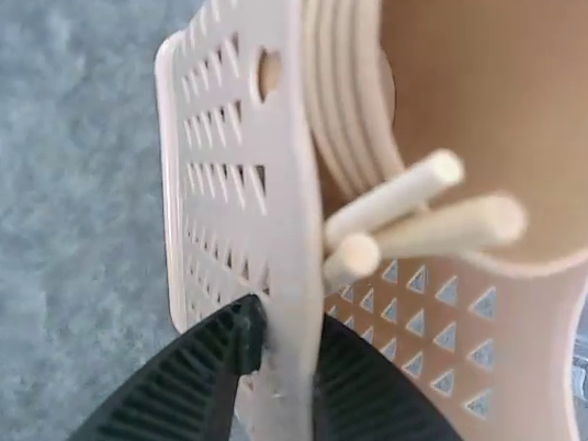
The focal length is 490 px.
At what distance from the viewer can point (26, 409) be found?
0.722 ft

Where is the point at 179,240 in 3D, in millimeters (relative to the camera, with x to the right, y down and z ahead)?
(-53, 10, 233)

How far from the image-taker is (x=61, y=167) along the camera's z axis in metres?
0.22

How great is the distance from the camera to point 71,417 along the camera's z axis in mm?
229

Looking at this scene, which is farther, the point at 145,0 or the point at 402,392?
the point at 145,0

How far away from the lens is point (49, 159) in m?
0.22

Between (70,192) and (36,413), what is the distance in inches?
3.88

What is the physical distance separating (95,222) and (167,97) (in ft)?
0.21

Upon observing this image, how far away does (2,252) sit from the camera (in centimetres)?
21.1

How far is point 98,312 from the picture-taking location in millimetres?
230

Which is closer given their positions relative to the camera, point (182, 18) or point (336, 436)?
point (336, 436)

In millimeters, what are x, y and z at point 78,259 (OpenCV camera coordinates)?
(-95, 17, 224)

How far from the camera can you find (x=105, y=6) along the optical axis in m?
0.22

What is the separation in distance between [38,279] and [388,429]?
18.3cm

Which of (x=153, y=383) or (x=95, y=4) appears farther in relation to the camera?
(x=95, y=4)

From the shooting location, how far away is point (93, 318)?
22.9 cm

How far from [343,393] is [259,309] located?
0.04 metres

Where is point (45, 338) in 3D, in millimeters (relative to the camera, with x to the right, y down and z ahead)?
(-109, 52, 221)

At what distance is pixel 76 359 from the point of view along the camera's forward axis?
227 mm

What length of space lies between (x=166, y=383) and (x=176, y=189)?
14.8cm

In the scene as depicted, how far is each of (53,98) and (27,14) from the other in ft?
0.11
